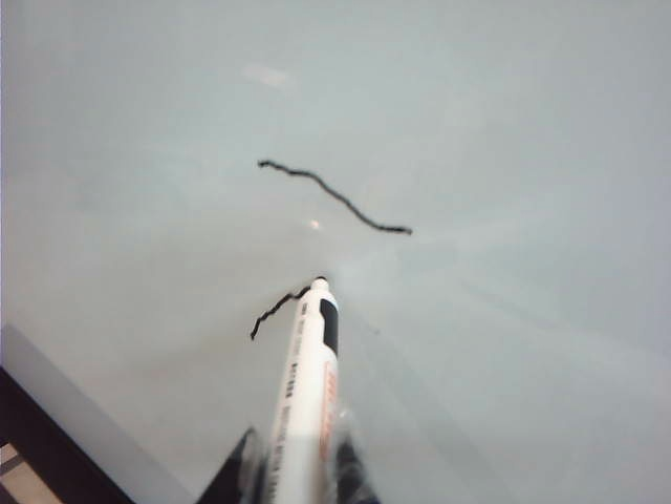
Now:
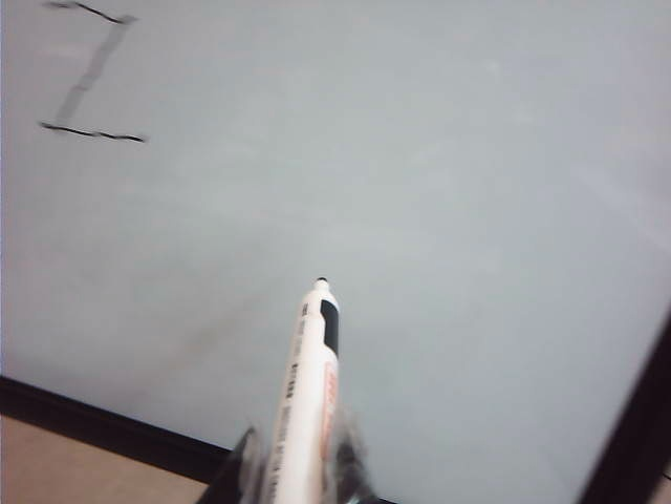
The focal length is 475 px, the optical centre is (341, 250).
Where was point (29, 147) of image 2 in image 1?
[199, 332]
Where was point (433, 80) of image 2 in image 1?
out of view
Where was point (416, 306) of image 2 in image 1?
out of view
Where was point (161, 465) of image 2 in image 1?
out of view
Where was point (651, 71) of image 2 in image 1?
out of view
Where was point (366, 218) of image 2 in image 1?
out of view
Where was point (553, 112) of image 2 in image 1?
out of view
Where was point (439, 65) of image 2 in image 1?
out of view
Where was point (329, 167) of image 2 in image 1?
out of view
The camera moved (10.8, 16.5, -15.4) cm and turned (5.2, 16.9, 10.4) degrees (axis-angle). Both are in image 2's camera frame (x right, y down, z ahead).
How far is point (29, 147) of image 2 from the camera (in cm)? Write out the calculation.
In image 1: (199, 332)
Lens distortion: small
With the camera's turn undone = (199, 332) rotated by (-5.2, -16.9, -10.4) degrees = (47, 436)
Parallax in y = 436 - 147 = 289 px
Pixels from centre = 436 - 250 = 186 px
Depth = (focal length * move down - pixels from centre * move ahead) / parallax = (475 * 16.5 - 186 * (-15.4)) / 289 = (7837.5 - (-2864.4)) / 289 = 10701.9 / 289 = 37.0 cm
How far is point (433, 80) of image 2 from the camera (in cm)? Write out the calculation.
In image 1: out of view, so can't triangulate
Depth: about 28.6 cm
